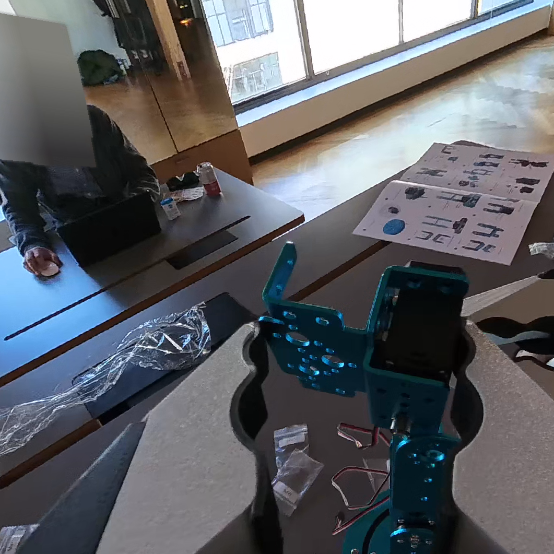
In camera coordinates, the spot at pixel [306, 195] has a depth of 3.33 meters.
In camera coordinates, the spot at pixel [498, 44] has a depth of 5.13 meters.
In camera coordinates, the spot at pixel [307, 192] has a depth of 3.37 meters.
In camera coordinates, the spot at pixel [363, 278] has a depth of 0.68 meters.
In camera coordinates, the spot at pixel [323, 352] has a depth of 0.13 meters.
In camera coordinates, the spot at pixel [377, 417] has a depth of 0.13 meters.
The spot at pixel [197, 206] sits 1.95 meters from the camera.
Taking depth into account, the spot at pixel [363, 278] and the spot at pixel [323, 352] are 0.56 meters apart.
